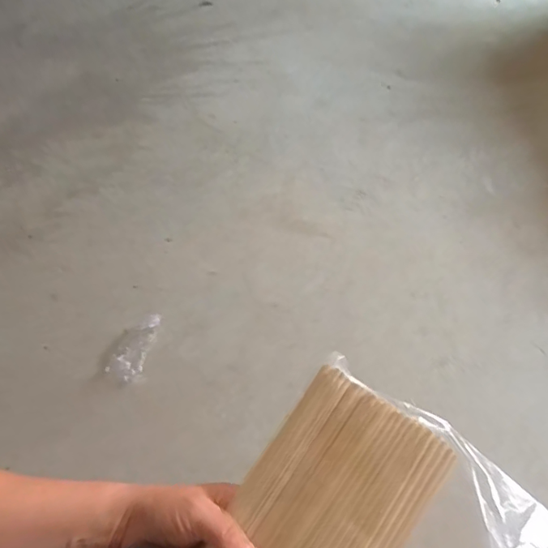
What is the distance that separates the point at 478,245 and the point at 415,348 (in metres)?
0.52

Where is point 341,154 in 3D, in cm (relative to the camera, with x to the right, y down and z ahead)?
(27.7, -48.9, 191.1)

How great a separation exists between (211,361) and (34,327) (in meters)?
0.62

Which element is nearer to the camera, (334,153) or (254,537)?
(254,537)

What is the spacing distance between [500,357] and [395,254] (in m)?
0.51

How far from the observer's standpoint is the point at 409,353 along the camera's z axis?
1.46 meters

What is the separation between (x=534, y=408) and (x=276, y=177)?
3.856 ft

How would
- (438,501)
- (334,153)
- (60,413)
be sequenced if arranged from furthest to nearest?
(334,153), (60,413), (438,501)

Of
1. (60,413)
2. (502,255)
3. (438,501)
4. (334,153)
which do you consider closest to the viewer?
(438,501)

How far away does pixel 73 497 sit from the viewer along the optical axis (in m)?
0.36

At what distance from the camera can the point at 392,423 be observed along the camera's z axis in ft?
1.14

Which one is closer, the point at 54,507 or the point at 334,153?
the point at 54,507

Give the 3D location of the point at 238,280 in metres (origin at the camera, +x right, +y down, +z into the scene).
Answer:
(-0.125, 0.022, 1.661)

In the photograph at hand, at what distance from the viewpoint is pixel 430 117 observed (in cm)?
190.6

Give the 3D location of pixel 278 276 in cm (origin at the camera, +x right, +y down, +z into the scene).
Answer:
(1.6, 1.0, 165.0)

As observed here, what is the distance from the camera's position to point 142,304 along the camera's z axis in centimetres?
161.8

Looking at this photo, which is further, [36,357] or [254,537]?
[36,357]

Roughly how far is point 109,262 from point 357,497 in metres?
1.54

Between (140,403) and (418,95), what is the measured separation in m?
1.59

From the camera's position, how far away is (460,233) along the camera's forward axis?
1743mm

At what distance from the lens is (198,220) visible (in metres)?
1.80

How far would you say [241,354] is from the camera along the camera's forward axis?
58.92 inches

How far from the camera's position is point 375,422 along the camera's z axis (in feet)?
1.15
